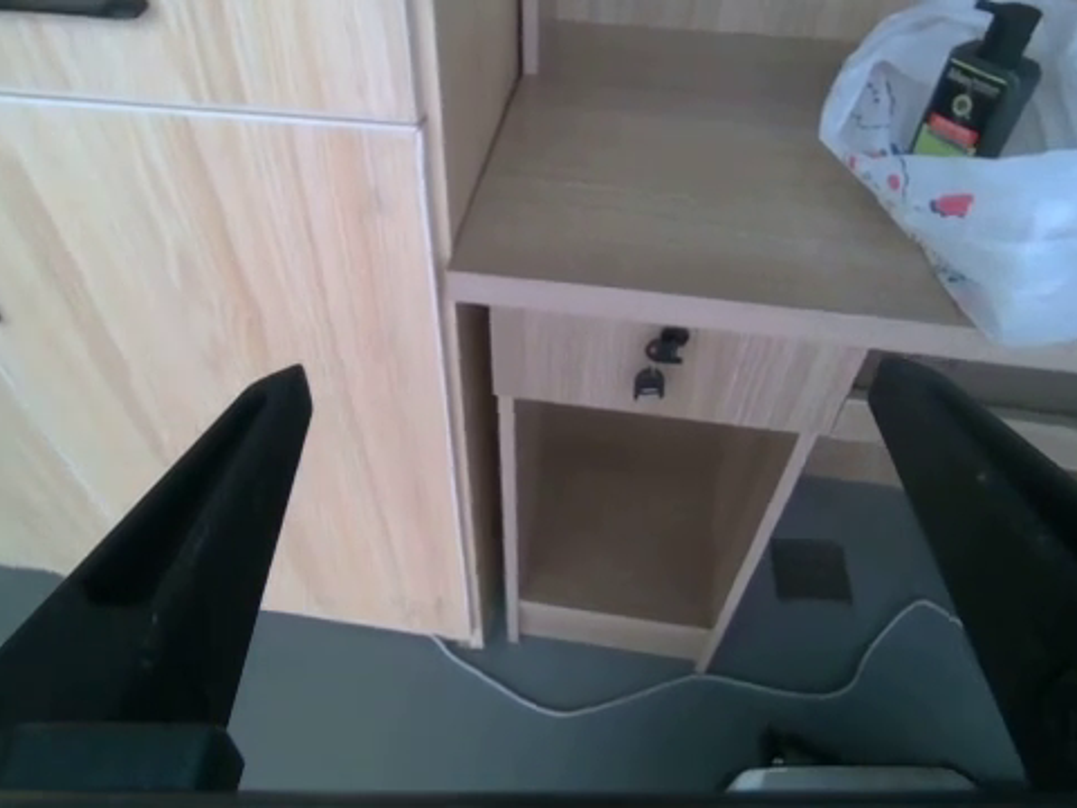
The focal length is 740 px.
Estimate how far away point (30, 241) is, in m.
0.57
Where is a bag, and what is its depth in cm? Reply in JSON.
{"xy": [1024, 223], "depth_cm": 45.4}
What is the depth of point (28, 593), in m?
1.09
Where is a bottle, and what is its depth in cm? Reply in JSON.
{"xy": [990, 79], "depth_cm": 55.6}
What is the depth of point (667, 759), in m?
0.97
